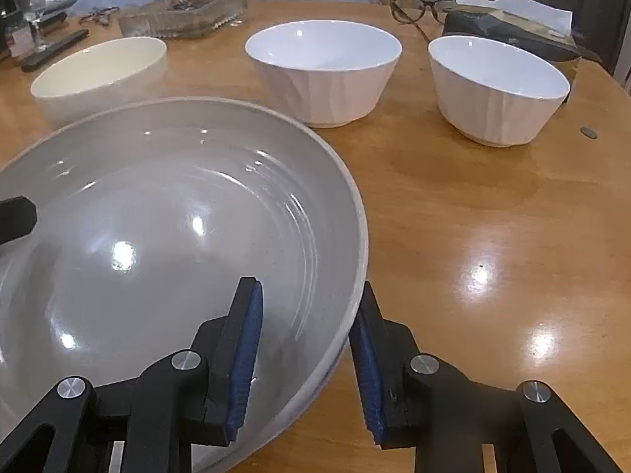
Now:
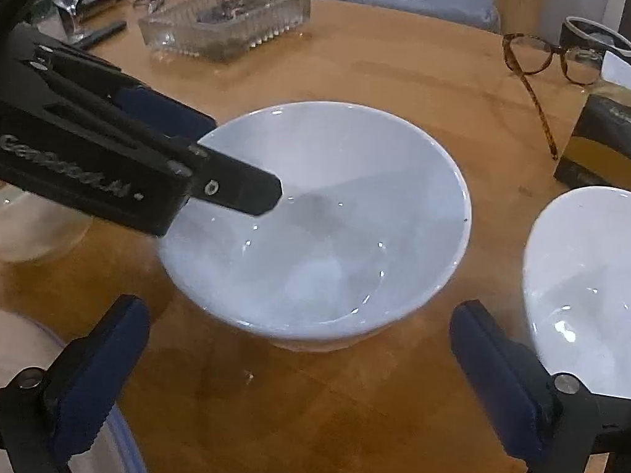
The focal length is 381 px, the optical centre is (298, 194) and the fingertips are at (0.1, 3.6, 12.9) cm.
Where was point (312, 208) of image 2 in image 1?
[318, 72]
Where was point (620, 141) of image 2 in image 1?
[472, 29]
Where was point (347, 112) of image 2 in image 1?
[321, 24]
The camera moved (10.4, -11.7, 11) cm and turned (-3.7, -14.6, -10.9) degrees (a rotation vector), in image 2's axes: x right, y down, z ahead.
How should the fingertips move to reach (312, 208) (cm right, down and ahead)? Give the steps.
In image 1: (318, 72)
Lens distortion: small
Without the rotation = (318, 72) rotated by (3.7, 14.6, 10.9) degrees = (448, 53)
Disparity in y = 53 - 208 = -155 px
Pixels from centre = 53 - 194 = -141 px
Depth = (focal length * move down - pixels from centre * move ahead) / disparity = (381 * (-11.7) - (-141) * 11) / (-155) = (-4457.7 - (-1551)) / (-155) = -2906.7 / (-155) = 18.8 cm
Right of the camera = (x - centre x) * depth / focal length = (312 - 298) * 18.8 / 381 = 0.7 cm
Down from the camera = (y - centre y) * depth / focal length = (208 - 194) * 18.8 / 381 = 0.7 cm
Offset = (right, down, depth) - fingertips = (0.7, 0.7, 18.8) - (0.1, 3.6, 12.9) = (0.6, -2.9, 5.9) cm
Between the fingers? no
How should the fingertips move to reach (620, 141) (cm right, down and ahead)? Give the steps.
In image 1: (472, 29)
Lens distortion: too large to triangulate
Depth: about 16.2 cm
Right of the camera: about 18.9 cm
Down from the camera: about -3.1 cm
Offset = (right, down, depth) - fingertips = (18.9, -3.1, 16.2) - (0.1, 3.6, 12.9) = (18.8, -6.7, 3.3) cm
Between the fingers? no
